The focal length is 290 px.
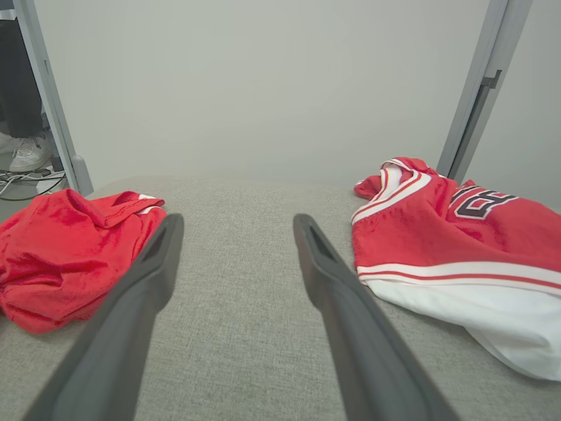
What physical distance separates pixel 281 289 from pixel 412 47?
55.0 cm

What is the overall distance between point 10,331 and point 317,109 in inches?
24.15

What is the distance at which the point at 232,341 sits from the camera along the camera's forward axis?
0.654 ft

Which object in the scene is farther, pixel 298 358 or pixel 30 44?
pixel 30 44

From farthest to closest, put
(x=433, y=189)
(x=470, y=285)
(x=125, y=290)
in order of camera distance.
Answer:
(x=433, y=189)
(x=470, y=285)
(x=125, y=290)

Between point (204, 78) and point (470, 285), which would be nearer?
point (470, 285)

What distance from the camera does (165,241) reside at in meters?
0.086

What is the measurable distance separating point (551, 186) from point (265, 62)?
0.674 meters

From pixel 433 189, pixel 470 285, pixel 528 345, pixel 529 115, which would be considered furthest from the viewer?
pixel 529 115

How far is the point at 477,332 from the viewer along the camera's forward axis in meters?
0.209

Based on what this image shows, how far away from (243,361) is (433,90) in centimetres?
62.0

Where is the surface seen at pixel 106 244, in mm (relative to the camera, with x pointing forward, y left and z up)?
(249, 161, -32)

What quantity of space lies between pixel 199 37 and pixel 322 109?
12.09 inches

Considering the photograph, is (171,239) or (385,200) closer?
(171,239)

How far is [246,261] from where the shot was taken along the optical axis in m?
0.267

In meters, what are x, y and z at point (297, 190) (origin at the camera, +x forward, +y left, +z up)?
(0.408, -0.024, 0.027)

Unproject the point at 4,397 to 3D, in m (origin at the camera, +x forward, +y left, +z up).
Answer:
(0.156, 0.172, -0.118)

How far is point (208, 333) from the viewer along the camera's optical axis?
20.2 cm

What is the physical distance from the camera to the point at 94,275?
0.189m

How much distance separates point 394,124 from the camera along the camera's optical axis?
634 millimetres

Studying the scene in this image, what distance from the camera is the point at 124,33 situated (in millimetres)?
593

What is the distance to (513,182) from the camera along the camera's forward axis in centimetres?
67.0

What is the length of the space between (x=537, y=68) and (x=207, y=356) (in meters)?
0.733
